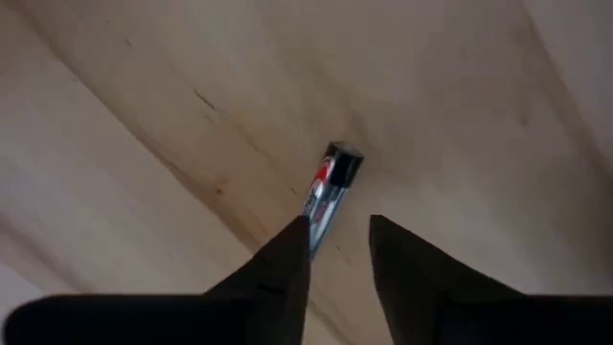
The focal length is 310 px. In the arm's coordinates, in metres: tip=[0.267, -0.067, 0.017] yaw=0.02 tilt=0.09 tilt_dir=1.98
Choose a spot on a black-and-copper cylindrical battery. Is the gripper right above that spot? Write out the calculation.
Black-and-copper cylindrical battery: at (332, 180)
Spot straight below the gripper: (335, 216)
Gap right in the image ≈ -0.002 m
Gap up in the image ≈ 0.014 m
Image right, in the arm's axes = (cos(yaw), sin(yaw)) = (cos(0.02), sin(0.02)) = (1.000, 0.020)
Image up, in the arm's axes = (-sin(yaw), cos(yaw)) = (-0.020, 1.000)
Move = gap right × image right + gap up × image up = -0.002 × (1.000, 0.020) + 0.014 × (-0.020, 1.000) = (-0.002, 0.014) m
New position = tip + move = (0.267, -0.067) + (-0.002, 0.014) = (0.265, -0.053) m
Length of the move = √((-0.002)² + 0.014²) = 0.014 m
Lined up (within 0.02 m)? 0.014 < 0.02, so yes
